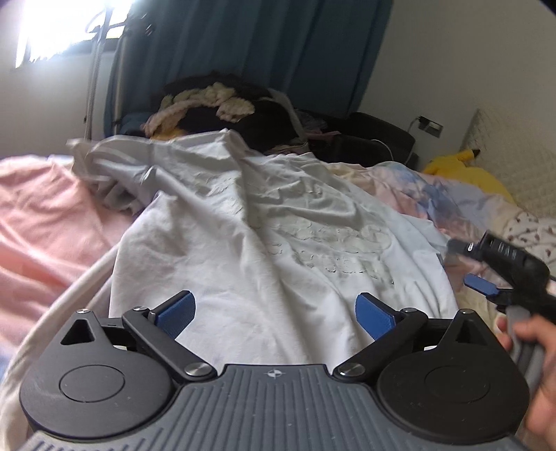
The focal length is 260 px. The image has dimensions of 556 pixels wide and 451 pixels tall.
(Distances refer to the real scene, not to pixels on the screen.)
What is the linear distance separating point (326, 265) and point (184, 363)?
251 millimetres

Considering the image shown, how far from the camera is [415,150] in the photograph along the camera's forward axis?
1428 millimetres

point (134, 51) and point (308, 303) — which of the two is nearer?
point (308, 303)

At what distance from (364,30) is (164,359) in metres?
2.11

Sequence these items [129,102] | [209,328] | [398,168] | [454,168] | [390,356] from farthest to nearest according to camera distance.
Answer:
[129,102] → [454,168] → [398,168] → [209,328] → [390,356]

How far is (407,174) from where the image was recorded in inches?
24.11

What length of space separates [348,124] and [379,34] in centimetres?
81.8

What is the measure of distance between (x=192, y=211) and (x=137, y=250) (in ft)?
0.27

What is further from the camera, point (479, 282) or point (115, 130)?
point (115, 130)

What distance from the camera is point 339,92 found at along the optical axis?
1.65 m

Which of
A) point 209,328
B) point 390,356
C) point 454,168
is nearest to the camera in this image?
point 390,356

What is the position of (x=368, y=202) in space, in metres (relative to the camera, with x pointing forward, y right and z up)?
(0.465, 0.175, 0.057)

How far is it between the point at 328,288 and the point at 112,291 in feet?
0.64

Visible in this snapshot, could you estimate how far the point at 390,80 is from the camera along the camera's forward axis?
1.50 meters

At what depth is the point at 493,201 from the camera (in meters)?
0.61

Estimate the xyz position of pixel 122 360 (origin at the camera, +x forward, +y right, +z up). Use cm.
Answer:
(5.7, -4.2, -3.6)

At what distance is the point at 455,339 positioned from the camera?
0.217 ft

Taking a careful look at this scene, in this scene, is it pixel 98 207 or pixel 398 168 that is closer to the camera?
pixel 98 207

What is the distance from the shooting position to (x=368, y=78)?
1.65m

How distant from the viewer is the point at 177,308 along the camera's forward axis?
0.11 meters

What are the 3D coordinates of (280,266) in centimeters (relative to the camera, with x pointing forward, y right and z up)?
(26.2, 0.6, -3.4)

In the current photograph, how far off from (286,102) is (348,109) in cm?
86.1

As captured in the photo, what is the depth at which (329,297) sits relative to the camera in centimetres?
24.1
